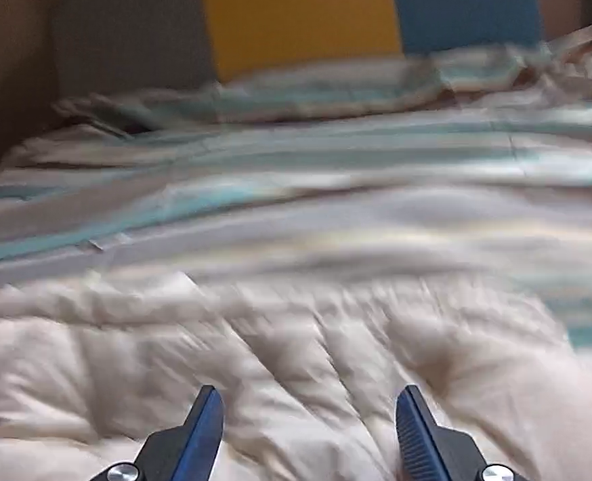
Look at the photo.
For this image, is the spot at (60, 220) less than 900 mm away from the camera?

yes

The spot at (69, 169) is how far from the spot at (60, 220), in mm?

197

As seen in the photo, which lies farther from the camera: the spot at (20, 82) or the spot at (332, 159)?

spot at (20, 82)

